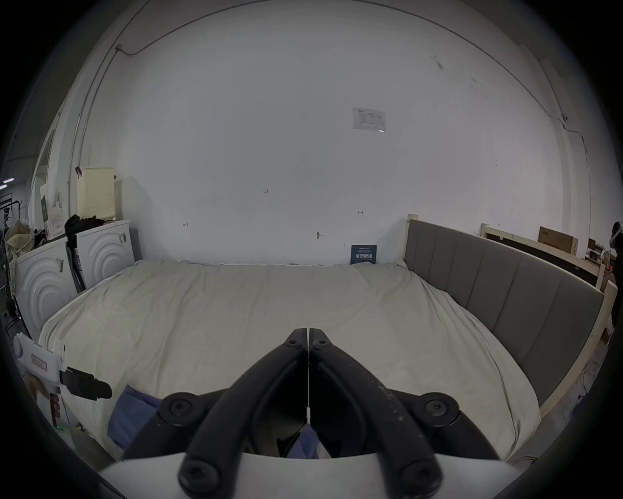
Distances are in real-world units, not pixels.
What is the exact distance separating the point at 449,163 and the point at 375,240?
87.2 centimetres

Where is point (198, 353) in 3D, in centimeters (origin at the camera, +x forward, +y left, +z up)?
(40.2, 32.0, -29.0)

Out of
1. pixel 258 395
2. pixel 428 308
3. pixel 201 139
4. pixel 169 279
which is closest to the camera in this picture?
pixel 258 395

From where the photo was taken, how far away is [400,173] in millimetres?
1084

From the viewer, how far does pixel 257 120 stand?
99.1cm

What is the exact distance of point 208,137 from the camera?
1.01 m

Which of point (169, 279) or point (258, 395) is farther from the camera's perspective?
point (169, 279)

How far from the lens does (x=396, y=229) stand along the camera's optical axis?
1.18m

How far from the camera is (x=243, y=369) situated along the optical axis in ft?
1.25

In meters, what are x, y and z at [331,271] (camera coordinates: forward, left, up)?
(1.042, -0.112, -0.120)

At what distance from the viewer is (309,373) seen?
8.4cm

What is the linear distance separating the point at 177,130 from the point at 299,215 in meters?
1.21

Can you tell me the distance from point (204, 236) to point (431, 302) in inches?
55.73

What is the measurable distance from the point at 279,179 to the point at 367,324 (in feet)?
3.15

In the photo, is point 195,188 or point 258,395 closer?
point 258,395

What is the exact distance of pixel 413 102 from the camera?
0.93 m

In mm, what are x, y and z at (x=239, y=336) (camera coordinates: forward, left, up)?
(495, 218, -263)

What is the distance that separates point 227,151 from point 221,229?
1.780 ft

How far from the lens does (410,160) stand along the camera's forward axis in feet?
3.46

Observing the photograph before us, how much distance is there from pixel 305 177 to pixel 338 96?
2.059ft

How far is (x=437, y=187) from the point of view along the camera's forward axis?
1.10 m

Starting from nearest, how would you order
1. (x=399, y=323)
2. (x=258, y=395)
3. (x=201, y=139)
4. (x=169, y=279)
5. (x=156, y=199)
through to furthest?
(x=258, y=395) → (x=399, y=323) → (x=169, y=279) → (x=201, y=139) → (x=156, y=199)

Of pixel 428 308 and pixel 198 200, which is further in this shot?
pixel 198 200
